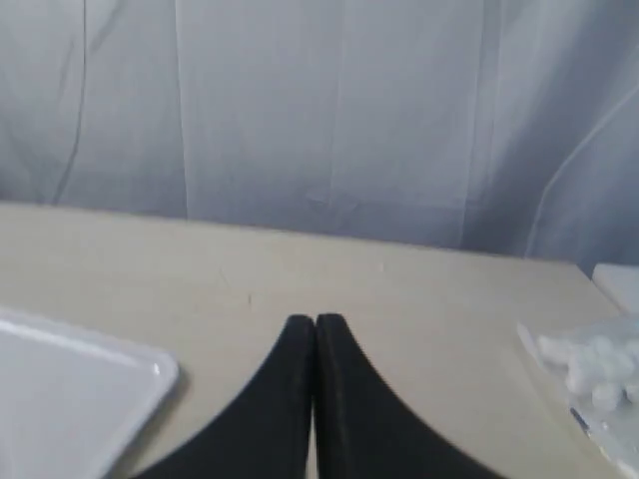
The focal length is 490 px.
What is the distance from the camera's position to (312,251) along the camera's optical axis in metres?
0.682

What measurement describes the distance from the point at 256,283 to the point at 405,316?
0.179 m

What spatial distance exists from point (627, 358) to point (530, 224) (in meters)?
0.387

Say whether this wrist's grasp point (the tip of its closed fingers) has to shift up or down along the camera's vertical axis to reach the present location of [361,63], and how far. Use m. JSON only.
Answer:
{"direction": "up", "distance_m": 0.269}

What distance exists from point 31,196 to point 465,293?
776mm

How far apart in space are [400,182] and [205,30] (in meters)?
0.388

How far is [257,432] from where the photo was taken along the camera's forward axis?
2.74 inches

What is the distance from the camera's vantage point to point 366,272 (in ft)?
2.096

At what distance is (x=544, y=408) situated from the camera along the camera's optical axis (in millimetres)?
437

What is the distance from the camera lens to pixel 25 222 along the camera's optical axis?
2.240 ft

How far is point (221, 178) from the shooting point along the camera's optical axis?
0.842 metres

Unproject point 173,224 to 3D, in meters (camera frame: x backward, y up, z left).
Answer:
(-0.724, -0.006, 0.213)

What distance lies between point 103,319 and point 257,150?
403mm

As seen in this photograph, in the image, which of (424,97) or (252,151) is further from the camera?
(252,151)

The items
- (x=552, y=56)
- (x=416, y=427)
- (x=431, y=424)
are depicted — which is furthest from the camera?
(x=552, y=56)

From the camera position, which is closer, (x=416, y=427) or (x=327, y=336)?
(x=416, y=427)

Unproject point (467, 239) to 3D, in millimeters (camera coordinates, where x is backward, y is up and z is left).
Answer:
(-844, -35, -256)

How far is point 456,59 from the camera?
0.733 m

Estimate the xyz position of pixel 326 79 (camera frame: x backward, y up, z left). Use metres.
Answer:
(-0.762, 0.217, -0.014)

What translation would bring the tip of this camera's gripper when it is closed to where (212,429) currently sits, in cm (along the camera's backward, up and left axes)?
(5.0, 0.2, 1.4)

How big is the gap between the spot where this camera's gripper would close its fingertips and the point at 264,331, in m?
0.393

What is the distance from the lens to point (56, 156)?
0.868 m

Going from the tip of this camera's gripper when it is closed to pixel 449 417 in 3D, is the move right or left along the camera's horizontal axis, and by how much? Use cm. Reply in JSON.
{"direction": "right", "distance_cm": 11.1}

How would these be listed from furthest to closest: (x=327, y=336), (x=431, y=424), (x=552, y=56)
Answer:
(x=552, y=56) > (x=431, y=424) > (x=327, y=336)

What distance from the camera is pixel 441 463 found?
62 mm

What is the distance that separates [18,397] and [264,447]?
40.9cm

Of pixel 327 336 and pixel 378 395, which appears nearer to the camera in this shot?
pixel 378 395
